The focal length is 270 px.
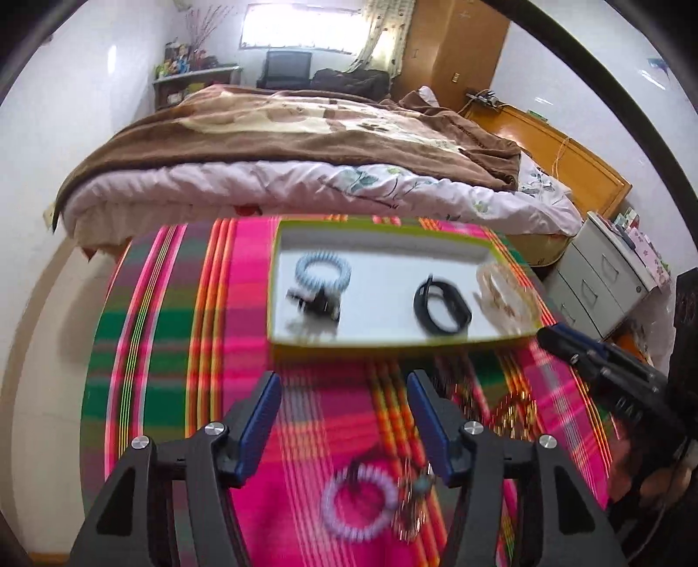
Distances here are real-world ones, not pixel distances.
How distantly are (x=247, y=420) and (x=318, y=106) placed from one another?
1405mm

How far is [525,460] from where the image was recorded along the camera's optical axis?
0.198ft

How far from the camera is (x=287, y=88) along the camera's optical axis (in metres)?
1.772

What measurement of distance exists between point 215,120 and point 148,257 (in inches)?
26.36

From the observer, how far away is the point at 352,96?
1433mm

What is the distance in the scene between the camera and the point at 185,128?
1.771ft

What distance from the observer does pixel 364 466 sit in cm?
16.1

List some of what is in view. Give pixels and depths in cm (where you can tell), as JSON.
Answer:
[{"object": "pale lilac coil hair tie", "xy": [359, 502]}, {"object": "plaid cloth", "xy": [175, 349], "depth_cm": 18.7}, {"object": "small dangling trinket", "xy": [412, 502], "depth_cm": 14.7}]

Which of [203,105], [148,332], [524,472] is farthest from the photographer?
[203,105]

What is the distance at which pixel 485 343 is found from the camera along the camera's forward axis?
217 millimetres

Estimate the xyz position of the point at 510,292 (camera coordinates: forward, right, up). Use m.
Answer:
(0.242, 0.171, 0.013)

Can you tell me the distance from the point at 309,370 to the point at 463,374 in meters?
0.137

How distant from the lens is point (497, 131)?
54.62 inches

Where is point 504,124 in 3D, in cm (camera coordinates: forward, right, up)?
(132.0, 111.3, 127.2)

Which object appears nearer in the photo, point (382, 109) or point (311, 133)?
point (311, 133)

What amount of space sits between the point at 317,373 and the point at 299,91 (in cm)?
185.0

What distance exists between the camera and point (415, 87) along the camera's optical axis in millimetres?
1627

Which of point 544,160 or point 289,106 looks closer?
point 289,106
